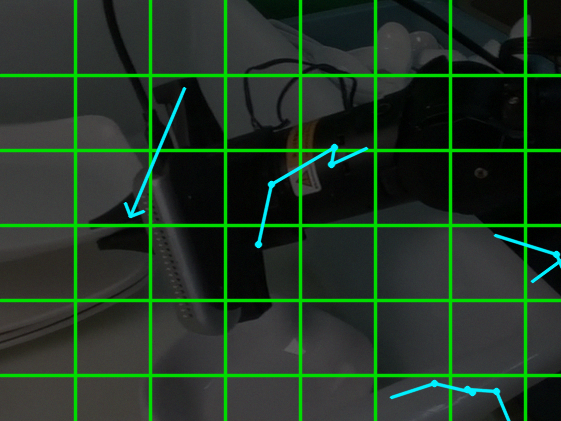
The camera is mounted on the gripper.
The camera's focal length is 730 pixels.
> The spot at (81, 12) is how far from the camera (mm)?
649 mm
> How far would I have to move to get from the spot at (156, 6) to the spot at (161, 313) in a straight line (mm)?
285 mm
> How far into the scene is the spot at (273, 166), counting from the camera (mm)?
382 mm
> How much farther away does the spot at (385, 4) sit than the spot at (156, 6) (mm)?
113 mm
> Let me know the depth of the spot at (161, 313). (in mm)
545 mm
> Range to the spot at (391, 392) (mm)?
317 mm
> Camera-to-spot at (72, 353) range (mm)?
518 mm
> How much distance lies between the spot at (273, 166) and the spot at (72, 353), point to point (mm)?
225 mm
